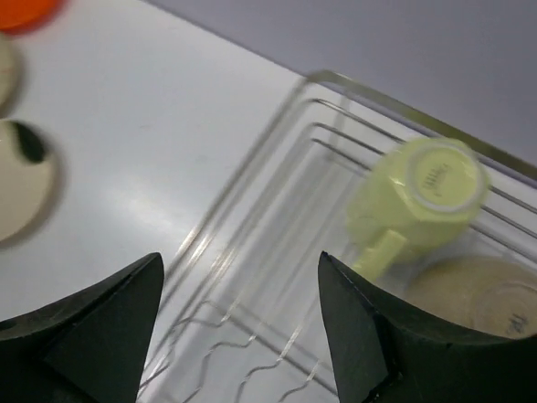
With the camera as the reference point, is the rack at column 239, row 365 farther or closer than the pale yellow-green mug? Farther.
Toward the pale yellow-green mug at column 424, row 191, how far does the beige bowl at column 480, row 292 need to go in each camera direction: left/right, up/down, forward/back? 5.2 cm to the left; 7.0 cm up; 2.4 cm back.
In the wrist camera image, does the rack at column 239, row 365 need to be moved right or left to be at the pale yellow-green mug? Right.
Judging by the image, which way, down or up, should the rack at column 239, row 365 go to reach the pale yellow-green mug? Up.
